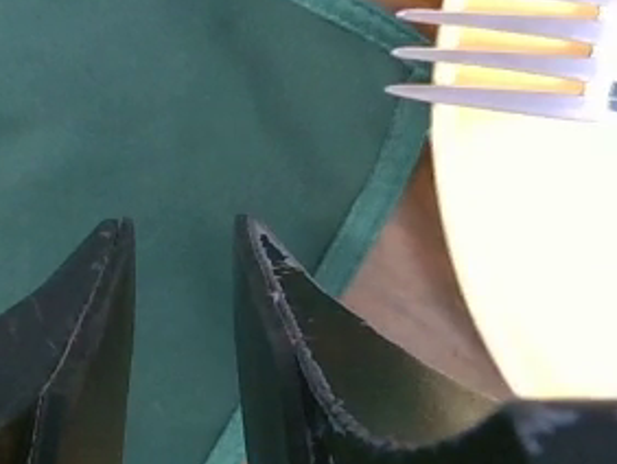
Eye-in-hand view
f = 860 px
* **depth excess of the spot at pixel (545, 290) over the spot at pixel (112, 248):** 5.2cm
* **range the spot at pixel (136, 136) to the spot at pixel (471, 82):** 7.1cm
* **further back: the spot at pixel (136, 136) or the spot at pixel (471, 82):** the spot at pixel (136, 136)
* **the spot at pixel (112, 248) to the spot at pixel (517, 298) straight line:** 8.4cm
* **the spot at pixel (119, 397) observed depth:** 13.2cm
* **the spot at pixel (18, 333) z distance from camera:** 9.2cm
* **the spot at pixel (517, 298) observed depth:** 17.4cm
